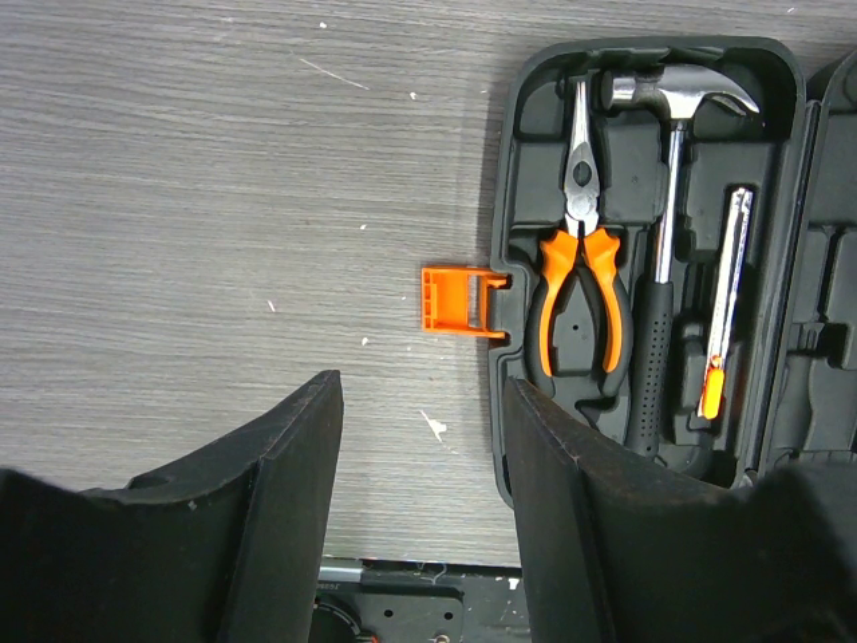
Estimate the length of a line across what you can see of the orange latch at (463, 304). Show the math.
Real size ≈ 3.7 cm
Endpoints: (463, 334), (464, 267)
Apparent size = √((464 − 463)² + (334 − 267)²) = 67 px
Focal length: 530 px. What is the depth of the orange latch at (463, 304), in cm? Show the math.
Distance from the camera = focal length × real size / apparent size = 530 × 3.7 / 67 = 29.3 cm
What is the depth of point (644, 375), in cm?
29.0
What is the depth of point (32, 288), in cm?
29.5
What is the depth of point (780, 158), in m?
0.255
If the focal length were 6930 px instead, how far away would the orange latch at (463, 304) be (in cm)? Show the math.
Distance from the camera = focal length × real size / apparent size = 6930 × 3.7 / 67 = 382.7 cm
